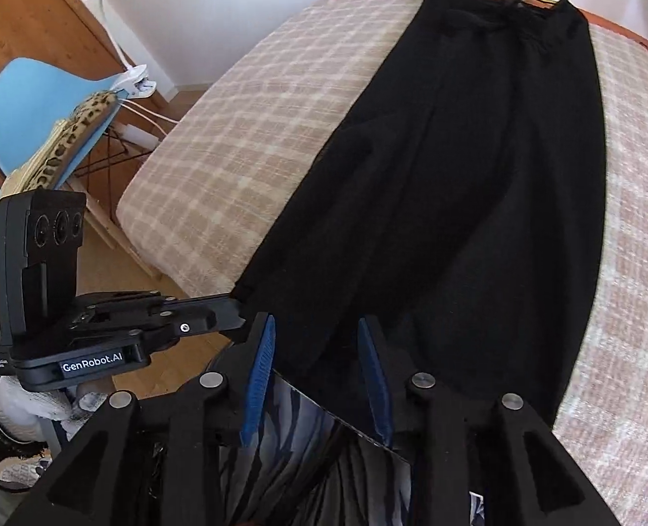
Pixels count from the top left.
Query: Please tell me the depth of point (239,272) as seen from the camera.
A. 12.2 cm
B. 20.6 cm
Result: B.
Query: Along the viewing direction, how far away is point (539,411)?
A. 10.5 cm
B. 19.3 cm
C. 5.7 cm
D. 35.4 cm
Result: A.
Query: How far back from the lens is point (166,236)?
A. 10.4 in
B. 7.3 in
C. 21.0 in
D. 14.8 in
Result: A.
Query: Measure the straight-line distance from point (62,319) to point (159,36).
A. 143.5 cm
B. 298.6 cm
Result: A.
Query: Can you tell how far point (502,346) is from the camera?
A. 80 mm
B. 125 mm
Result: B.
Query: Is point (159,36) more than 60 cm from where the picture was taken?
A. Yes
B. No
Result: A.
